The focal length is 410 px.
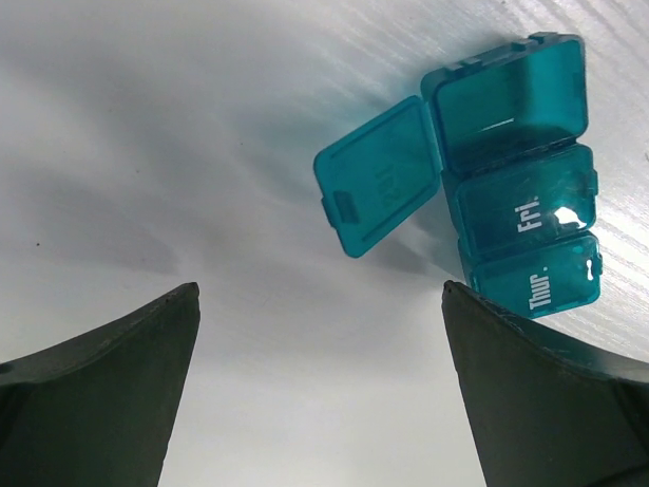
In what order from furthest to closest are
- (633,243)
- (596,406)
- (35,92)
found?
(633,243) > (35,92) > (596,406)

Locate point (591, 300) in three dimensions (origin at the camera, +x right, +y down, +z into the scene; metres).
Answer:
(0.089, 0.019, 0.136)

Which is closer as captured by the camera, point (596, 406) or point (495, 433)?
point (596, 406)

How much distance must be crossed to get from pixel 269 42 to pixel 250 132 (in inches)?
1.08

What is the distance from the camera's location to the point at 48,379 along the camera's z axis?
69 millimetres

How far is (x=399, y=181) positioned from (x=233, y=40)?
0.064 m

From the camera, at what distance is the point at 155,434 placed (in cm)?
11.0

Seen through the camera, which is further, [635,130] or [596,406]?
[635,130]

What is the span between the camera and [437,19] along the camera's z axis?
0.382ft

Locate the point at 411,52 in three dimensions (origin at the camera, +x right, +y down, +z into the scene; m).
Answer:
(0.026, -0.056, 0.121)

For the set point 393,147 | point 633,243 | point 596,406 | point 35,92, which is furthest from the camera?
point 633,243

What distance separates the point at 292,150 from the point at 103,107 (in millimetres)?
60

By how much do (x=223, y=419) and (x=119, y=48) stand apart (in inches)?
6.60

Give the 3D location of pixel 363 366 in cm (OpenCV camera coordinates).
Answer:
(1.8, 5.5, 18.5)

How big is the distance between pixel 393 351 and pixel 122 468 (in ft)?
0.381

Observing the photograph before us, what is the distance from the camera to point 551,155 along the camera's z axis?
11.3 cm

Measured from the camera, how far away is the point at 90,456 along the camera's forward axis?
3.18 inches

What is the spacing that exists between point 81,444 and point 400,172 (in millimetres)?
91

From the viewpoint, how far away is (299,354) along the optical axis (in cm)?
18.2

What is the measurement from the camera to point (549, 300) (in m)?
0.137

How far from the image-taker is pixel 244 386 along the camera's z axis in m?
0.192

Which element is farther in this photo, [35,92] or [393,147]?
[35,92]

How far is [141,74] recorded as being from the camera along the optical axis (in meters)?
0.124
